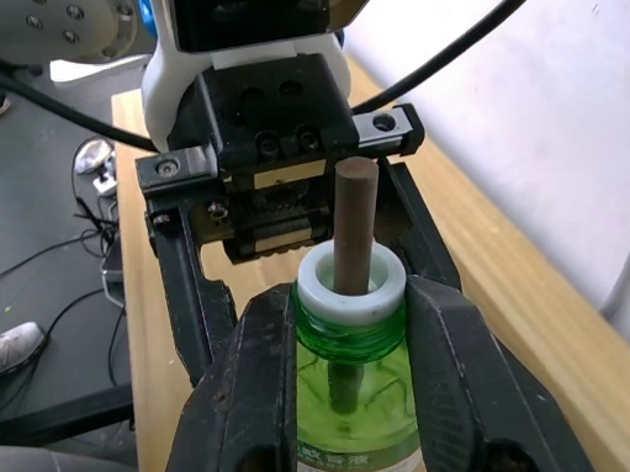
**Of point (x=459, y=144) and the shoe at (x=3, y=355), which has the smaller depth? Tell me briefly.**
Point (x=459, y=144) is closer.

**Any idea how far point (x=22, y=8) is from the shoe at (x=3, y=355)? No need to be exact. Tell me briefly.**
~113 cm

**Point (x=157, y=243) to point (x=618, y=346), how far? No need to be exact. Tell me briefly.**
Roughly 27 cm.

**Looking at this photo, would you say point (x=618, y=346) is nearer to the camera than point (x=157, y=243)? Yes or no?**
no

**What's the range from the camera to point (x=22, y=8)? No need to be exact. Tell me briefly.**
The camera is 18 cm from point (x=22, y=8).

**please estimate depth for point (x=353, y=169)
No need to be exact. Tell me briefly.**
8 cm or so.

